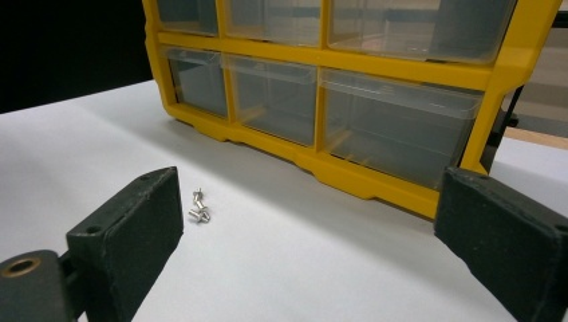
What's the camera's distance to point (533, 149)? 325 millimetres
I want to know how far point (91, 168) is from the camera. 311 millimetres
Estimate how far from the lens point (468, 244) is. 82 millimetres
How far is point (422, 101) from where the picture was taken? 193 millimetres
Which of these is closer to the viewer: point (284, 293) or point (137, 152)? point (284, 293)
